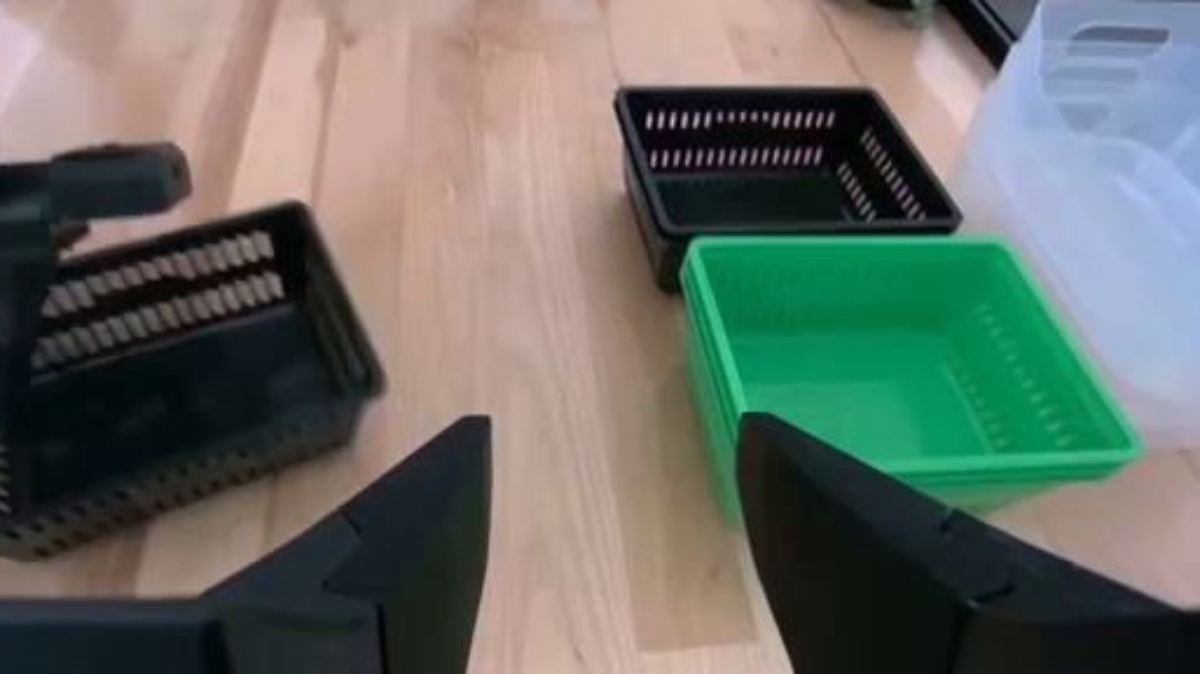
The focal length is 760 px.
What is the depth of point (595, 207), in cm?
43.2
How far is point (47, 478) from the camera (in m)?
0.299
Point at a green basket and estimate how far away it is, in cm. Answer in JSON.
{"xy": [887, 340], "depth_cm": 37.5}
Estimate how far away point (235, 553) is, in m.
0.290
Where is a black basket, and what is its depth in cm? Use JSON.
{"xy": [204, 382], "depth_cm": 33.4}
